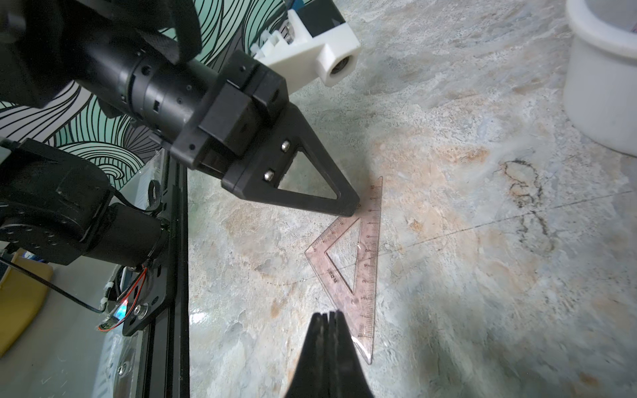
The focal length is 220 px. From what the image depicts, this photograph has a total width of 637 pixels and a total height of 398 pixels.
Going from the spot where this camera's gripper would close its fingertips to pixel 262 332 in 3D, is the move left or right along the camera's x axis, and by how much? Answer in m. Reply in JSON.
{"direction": "left", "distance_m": 0.049}

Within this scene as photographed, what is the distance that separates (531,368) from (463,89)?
17.5cm

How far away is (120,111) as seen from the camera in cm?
15.5

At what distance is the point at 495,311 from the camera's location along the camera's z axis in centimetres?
11.0

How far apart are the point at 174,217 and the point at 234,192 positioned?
0.806ft

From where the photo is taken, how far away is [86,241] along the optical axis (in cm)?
23.4

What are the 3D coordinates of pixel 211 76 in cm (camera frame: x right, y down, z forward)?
(-6.7, -6.7, 13.4)

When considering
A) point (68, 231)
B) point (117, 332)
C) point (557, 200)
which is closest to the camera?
point (557, 200)

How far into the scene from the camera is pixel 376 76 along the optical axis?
250mm

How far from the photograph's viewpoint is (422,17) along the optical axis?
0.257 m

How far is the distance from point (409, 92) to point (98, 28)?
23.2 centimetres

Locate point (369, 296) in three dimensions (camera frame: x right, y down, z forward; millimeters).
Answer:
(29, 60, 143)

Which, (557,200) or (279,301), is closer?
(557,200)

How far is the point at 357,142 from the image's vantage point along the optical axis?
0.715ft

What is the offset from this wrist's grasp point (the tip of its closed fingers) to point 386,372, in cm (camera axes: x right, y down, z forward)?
(3.3, 3.9, 2.6)

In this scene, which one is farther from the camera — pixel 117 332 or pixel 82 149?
pixel 82 149

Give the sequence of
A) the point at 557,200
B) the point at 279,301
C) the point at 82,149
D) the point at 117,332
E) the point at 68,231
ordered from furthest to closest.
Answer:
1. the point at 82,149
2. the point at 117,332
3. the point at 68,231
4. the point at 279,301
5. the point at 557,200

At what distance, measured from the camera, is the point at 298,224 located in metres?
0.206

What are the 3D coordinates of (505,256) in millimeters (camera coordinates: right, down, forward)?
(96, 30, 118)

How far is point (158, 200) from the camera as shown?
347 millimetres

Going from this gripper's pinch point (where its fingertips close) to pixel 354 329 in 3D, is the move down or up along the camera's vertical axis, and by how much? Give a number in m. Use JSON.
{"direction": "down", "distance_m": 0.027}

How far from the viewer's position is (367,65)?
27.0 cm

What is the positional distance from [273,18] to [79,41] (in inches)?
17.21

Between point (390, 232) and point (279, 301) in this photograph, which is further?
point (279, 301)

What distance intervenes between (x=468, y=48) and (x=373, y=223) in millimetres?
171

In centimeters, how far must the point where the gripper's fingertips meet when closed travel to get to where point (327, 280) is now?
7.0
